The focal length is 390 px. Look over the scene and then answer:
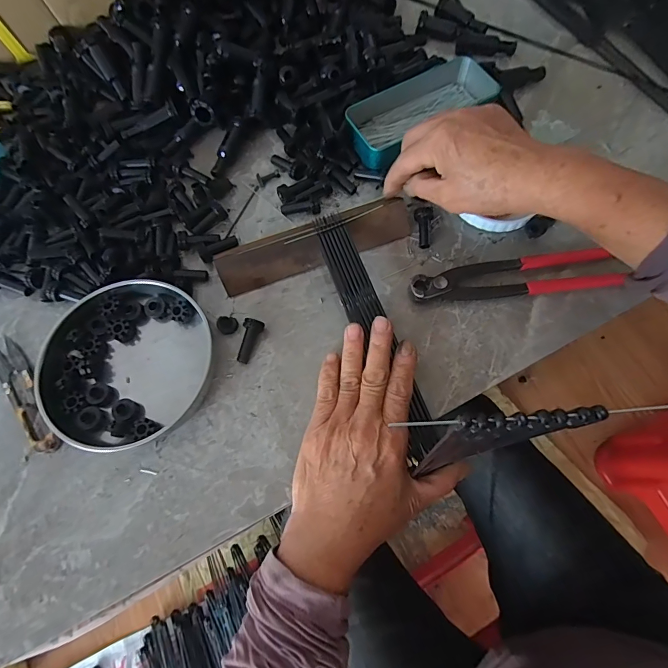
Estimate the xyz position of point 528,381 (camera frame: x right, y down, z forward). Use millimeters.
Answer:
(553, 135, 1118)

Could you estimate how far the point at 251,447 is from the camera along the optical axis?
1.032ft

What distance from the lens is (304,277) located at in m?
0.37

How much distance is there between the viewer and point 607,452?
1.02 metres

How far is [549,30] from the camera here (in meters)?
0.48

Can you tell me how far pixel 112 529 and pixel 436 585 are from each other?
902 millimetres

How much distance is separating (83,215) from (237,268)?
173 millimetres

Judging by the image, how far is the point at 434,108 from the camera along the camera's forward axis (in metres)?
0.43

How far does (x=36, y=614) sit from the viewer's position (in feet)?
0.92

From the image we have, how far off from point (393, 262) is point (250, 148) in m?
0.21

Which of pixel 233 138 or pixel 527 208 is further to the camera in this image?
pixel 233 138

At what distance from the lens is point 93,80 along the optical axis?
18.07 inches

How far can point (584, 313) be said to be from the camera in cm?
34.8

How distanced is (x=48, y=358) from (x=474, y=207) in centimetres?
36.2

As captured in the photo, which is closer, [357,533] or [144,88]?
[357,533]

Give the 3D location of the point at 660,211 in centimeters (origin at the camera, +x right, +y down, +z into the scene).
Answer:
(20.4, -7.7, 24.6)

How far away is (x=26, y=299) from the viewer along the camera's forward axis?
37.7cm

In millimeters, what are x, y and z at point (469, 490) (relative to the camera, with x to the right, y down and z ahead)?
(183, 211, 529)

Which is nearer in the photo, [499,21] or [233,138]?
[233,138]

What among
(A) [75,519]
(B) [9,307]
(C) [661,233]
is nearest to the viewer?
(C) [661,233]

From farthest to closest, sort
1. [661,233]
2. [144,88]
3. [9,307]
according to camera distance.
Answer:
1. [144,88]
2. [9,307]
3. [661,233]

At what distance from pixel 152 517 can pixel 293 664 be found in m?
0.15

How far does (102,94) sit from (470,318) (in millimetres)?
485
